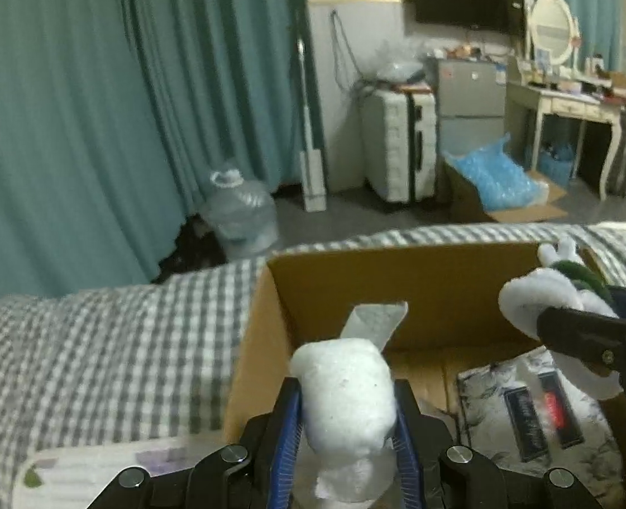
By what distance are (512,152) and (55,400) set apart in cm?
230.4

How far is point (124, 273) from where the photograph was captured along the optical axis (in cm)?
122.3

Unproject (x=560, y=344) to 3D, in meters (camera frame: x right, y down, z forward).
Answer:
(0.092, 0.031, 0.102)

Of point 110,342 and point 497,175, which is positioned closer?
point 110,342

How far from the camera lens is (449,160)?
1.491 metres

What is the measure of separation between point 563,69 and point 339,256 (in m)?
2.354

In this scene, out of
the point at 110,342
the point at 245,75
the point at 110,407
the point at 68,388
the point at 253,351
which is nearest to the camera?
the point at 253,351

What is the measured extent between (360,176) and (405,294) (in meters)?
1.906

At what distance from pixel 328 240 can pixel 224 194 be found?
0.567 m

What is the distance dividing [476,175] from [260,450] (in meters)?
1.485

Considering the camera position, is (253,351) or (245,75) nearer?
(253,351)

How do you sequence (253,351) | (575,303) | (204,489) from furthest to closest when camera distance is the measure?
(253,351), (575,303), (204,489)

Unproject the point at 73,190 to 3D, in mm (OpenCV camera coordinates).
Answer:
(-809, -246, 951)

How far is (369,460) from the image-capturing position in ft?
0.312

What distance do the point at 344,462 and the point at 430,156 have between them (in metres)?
1.693

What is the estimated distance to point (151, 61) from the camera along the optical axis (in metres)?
1.501

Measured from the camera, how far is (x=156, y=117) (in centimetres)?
168.2

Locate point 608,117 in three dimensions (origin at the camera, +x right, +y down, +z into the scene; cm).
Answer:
(173.3, -92.8, 138.8)

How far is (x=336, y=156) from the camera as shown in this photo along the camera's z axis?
198.5 centimetres

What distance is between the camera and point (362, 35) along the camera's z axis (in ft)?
5.209

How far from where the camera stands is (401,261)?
207mm

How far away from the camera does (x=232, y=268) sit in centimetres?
39.2

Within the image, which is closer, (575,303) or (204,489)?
(204,489)
